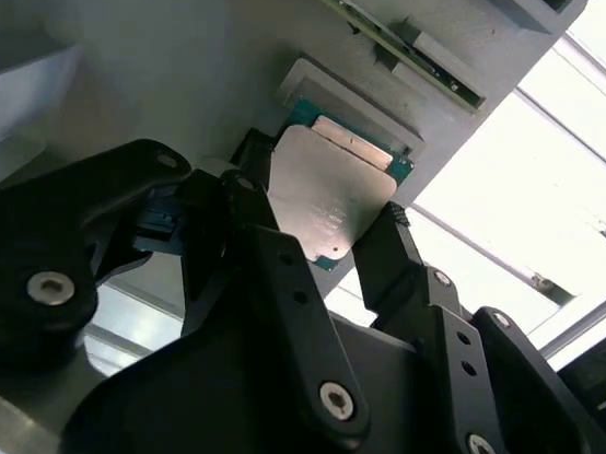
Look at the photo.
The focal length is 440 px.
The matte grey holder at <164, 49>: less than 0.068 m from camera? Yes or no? no
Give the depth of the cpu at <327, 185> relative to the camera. 0.146 m
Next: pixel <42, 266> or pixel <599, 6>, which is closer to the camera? pixel <42, 266>
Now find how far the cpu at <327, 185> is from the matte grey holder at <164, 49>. 0.078 m
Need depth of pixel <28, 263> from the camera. 0.065 m
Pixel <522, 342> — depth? 0.111 m
